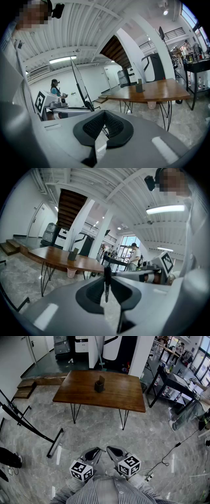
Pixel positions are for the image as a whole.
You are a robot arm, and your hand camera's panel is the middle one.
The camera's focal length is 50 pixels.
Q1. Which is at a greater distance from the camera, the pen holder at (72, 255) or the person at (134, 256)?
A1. The person

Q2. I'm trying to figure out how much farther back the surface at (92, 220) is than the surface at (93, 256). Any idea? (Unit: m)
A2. Approximately 4.79 m

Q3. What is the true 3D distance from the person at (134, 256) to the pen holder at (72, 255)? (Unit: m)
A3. Approximately 1.63 m

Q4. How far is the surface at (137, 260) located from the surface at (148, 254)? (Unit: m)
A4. Approximately 4.69 m

